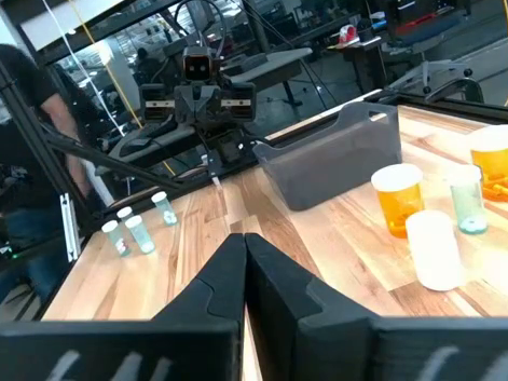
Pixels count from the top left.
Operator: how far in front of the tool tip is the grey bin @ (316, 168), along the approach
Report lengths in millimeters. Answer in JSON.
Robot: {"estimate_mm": 351}
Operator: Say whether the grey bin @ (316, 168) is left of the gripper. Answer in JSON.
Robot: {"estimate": false}
